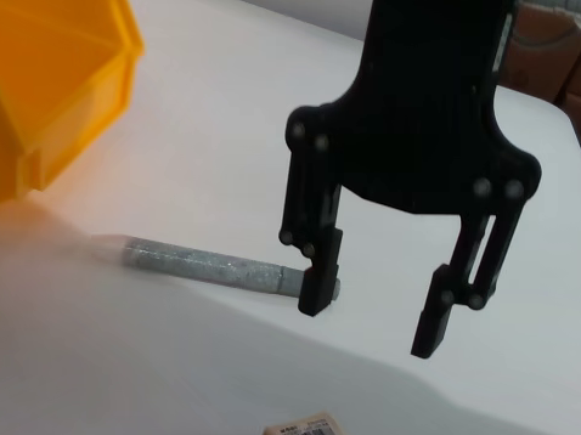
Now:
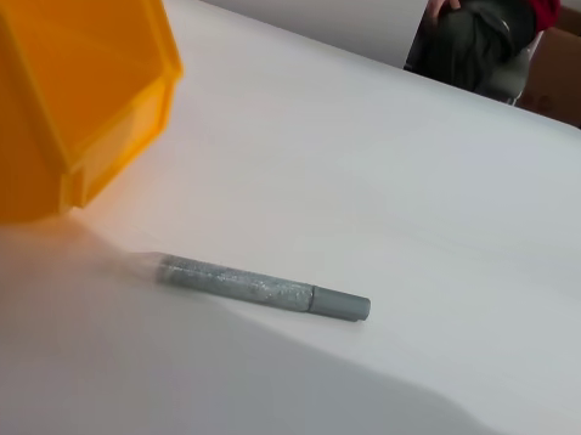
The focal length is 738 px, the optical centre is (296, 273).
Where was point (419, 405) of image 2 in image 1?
[390, 385]
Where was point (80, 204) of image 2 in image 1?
[39, 187]
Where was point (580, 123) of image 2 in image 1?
[554, 98]
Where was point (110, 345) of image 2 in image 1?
[72, 332]
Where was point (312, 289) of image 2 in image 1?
[281, 270]
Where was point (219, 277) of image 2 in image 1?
[186, 259]
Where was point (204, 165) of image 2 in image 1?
[170, 145]
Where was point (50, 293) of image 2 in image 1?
[10, 279]
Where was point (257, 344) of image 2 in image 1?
[224, 327]
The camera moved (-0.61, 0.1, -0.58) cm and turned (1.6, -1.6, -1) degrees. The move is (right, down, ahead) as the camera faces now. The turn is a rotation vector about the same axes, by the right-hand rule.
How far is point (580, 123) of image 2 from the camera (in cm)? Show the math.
In image 1: (554, 98)
Lens distortion: small
Without the rotation = (554, 98) rotated by (-1.6, 1.6, 1) degrees = (579, 123)
Parallax in x = 579 − 580 = -1 px, too small to triangulate
Depth by eye ≈ 242.9 cm
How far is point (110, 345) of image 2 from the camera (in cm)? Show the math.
In image 1: (72, 332)
Lens distortion: small
Without the rotation = (72, 332) rotated by (-1.6, 1.6, 1) degrees = (93, 349)
Parallax in x = 93 − 110 = -17 px
Pixels from centre = 93 − 296 = -203 px
Depth = (focal length × move right − pixels from centre × move ahead) ÷ parallax = (738 × (-0.61) − (-203) × (-0.58)) ÷ (-17) = (-450.18 − 117.74) ÷ (-17) = -567.92 ÷ (-17) = 33.4 cm
